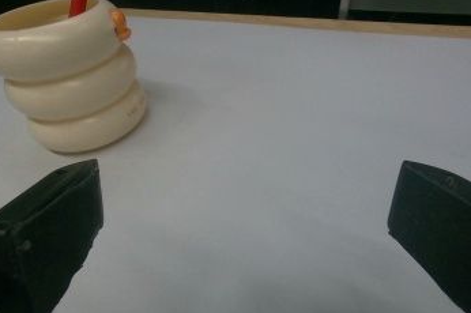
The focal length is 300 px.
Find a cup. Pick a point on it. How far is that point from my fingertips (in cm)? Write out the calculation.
Where the fingertips would meet: pixel (238, 172), depth ≈ 11.2 cm
Cup: pixel (61, 57), depth ≈ 19.2 cm
Forward = object depth − fingertip depth = 19.2 − 11.2 = 8.0 cm
Right of the fingertips ≈ -10.8 cm
Down from the fingertips ≈ -7.0 cm
Straight-line distance = √(forward² + right² + down²) = √(8.0² + (-10.8)² + (-7.0)²) = 15.2 cm
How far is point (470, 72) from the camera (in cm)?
26.8
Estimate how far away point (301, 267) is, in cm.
15.2
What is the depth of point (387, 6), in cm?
147.6
